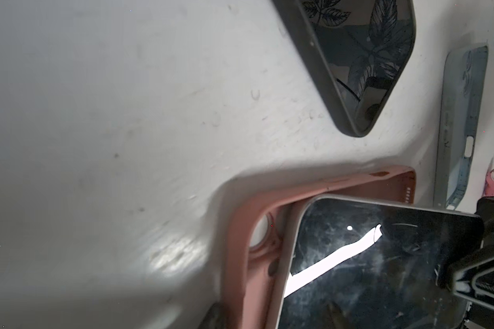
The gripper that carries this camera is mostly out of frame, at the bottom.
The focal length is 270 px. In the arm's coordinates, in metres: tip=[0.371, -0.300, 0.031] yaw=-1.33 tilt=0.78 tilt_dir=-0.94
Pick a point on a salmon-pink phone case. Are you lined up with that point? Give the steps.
Salmon-pink phone case: pixel (249, 280)
Spot straight below the gripper: (252, 300)
Gap right in the picture ≈ -0.001 m
Gap up in the picture ≈ 0.009 m
Picture right, in the arm's axes = (cos(yaw), sin(yaw)) = (cos(-1.33), sin(-1.33)) = (0.238, -0.971)
Picture up, in the arm's axes = (-sin(yaw), cos(yaw)) = (0.971, 0.238)
Move = gap right × picture right + gap up × picture up = -0.001 × (0.238, -0.971) + 0.009 × (0.971, 0.238) = (0.009, 0.003) m
Target = tip + move = (0.371, -0.300) + (0.009, 0.003) = (0.380, -0.297) m
Distance to move = √(0.009² + 0.003²) = 0.009 m
Lined up (within 0.02 m)? 0.009 < 0.02, so yes
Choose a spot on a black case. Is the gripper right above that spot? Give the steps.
Black case: pixel (348, 13)
Spot straight below the gripper: (252, 300)
Gap right in the picture ≈ 0.041 m
Gap up in the picture ≈ 0.101 m
Picture right, in the arm's axes = (cos(yaw), sin(yaw)) = (cos(-1.33), sin(-1.33)) = (0.238, -0.971)
Picture up, in the arm's axes = (-sin(yaw), cos(yaw)) = (0.971, 0.238)
Move = gap right × picture right + gap up × picture up = 0.041 × (0.238, -0.971) + 0.101 × (0.971, 0.238) = (0.108, -0.016) m
Target = tip + move = (0.371, -0.300) + (0.108, -0.016) = (0.479, -0.316) m
Distance to move = √(0.108² + (-0.016)²) = 0.109 m
Lined up (within 0.02 m)? 0.109 ≥ 0.02, so no
